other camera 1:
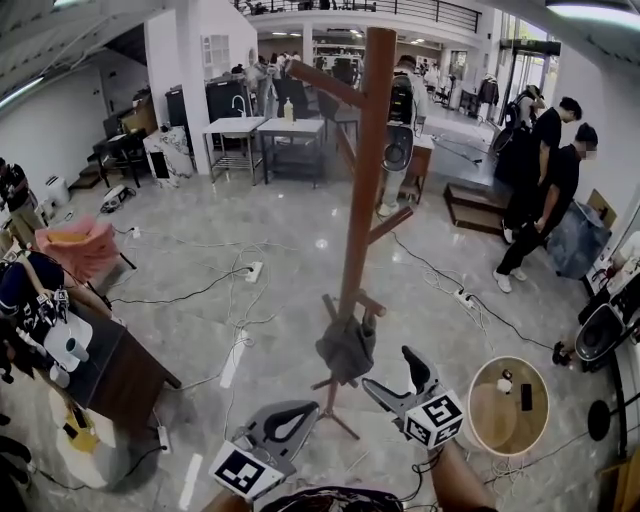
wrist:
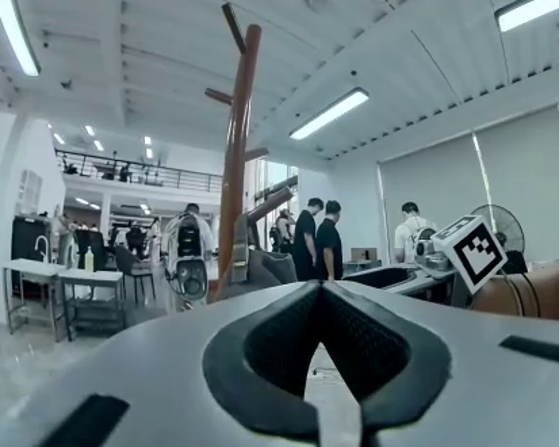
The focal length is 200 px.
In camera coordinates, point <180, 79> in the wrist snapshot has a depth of 1.85 m.
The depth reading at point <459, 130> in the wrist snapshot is 1.98 m.
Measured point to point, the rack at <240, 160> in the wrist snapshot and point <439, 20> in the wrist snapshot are 2.06 m apart.
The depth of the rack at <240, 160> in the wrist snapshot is 0.31 m.
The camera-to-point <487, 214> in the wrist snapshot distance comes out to 1.97 m.
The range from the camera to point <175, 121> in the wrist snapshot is 2.73 m.
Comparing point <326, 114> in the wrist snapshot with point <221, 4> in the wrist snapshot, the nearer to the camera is point <221, 4> in the wrist snapshot.
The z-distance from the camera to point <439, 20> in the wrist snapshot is 0.81 m.
